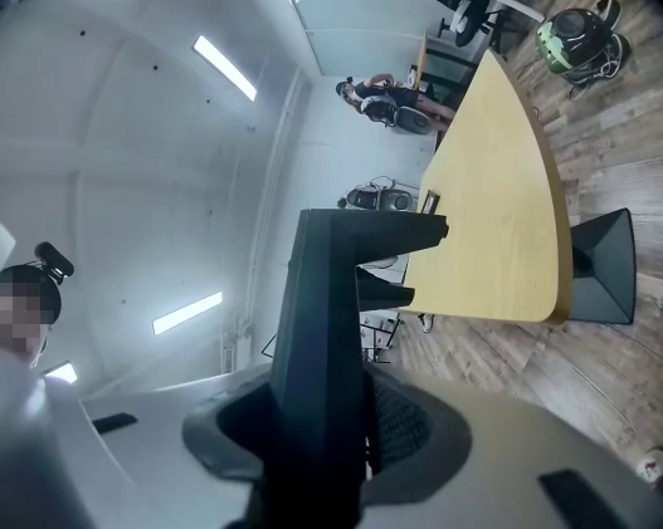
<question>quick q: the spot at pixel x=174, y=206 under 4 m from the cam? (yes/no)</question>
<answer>Yes.</answer>
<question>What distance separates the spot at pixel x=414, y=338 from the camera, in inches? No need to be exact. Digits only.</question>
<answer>88</answer>
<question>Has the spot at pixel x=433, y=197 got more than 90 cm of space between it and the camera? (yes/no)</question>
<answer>No.</answer>
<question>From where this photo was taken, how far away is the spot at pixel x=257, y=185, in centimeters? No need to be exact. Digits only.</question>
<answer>321</answer>
